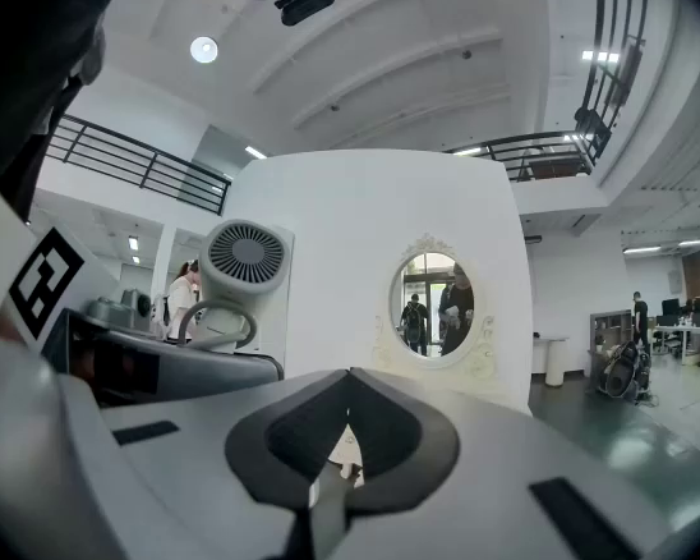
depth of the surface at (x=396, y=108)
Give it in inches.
The camera is 148.5 in from the surface at (x=396, y=108).
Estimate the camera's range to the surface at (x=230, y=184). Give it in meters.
It's 3.464 m away.
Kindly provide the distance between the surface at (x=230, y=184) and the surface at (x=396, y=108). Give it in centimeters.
434.5 cm or so.
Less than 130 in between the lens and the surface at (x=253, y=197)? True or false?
True.
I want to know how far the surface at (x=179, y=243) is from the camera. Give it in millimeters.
Close to 3261 mm.
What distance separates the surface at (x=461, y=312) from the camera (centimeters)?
Looks like 88.1 cm.
